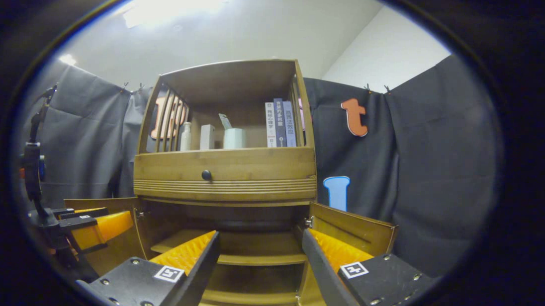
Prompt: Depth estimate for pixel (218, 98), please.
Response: Approx. 76.4 cm

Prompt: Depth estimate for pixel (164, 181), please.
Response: Approx. 33.6 cm

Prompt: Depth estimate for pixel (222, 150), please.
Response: Approx. 36.7 cm

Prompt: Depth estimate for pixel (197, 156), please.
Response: Approx. 35.9 cm

